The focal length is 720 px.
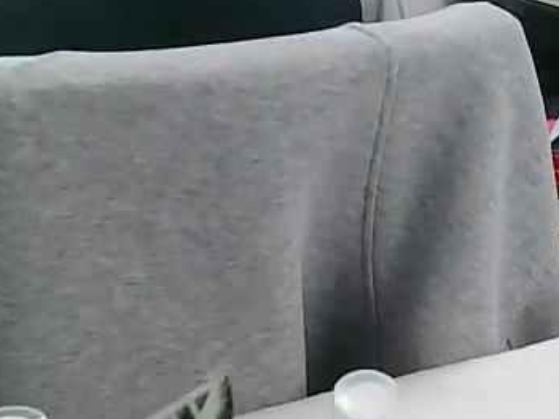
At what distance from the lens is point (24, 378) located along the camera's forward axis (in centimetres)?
36.4

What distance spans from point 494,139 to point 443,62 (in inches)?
2.28

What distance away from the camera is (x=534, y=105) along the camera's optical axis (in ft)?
1.390

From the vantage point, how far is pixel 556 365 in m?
0.393

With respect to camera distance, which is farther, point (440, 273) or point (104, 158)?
point (440, 273)

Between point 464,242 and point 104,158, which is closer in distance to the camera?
point 104,158

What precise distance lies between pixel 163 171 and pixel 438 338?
19.1 centimetres

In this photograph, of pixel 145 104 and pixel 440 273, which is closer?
pixel 145 104

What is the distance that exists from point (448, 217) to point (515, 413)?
0.371 ft

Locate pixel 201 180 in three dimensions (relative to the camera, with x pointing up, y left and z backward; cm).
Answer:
(1.4, 3.8, -34.8)

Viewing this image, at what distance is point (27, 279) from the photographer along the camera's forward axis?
0.349m

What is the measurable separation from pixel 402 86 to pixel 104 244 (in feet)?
0.562

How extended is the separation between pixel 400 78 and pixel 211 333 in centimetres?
16.5

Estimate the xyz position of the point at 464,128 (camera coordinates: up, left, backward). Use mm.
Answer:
(45, -102, -400)

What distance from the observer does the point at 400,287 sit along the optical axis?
0.418 meters

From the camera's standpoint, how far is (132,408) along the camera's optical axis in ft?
1.237

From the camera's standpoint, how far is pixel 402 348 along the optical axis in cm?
41.8

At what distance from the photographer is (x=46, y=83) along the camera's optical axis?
0.319m

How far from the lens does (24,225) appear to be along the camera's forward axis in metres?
0.340

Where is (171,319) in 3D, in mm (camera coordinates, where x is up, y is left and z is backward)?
(-57, 56, -368)

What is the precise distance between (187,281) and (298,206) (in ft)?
0.227
